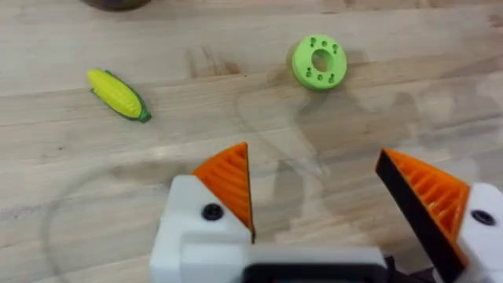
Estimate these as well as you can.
### Could you estimate how far the vegetable is from the camera in centimetres?
36.2

### In this image, is the vegetable narrower than 5 cm?
Yes.

### If you measured the vegetable with a tape, what would you get along its longest side in centimetres?
9.7

